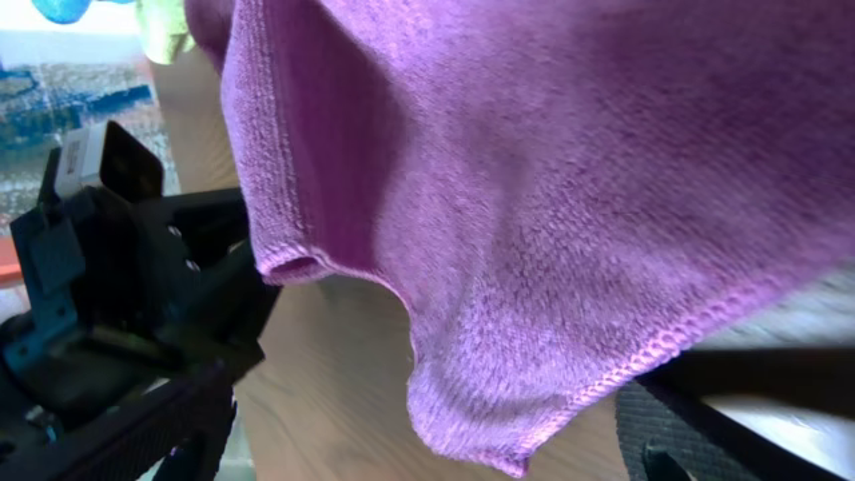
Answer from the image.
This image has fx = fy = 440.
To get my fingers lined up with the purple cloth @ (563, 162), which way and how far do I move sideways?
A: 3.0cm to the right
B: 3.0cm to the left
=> A
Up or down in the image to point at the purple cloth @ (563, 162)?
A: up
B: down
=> A
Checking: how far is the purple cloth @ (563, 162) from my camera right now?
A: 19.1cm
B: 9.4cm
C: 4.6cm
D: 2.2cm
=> B
